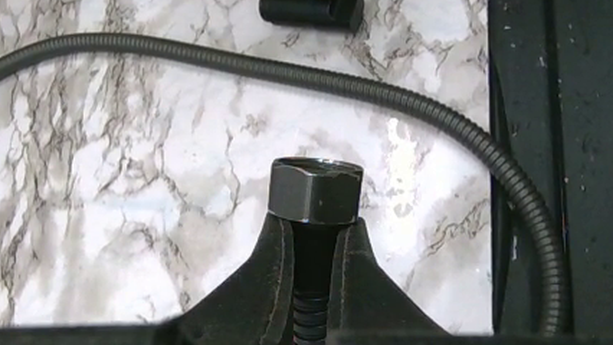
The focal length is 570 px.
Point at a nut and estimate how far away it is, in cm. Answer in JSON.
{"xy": [312, 190], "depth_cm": 12.8}
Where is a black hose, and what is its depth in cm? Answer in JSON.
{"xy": [399, 99], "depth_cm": 31.5}
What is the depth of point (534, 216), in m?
0.279
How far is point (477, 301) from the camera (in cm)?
28.0
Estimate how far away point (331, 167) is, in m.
0.136
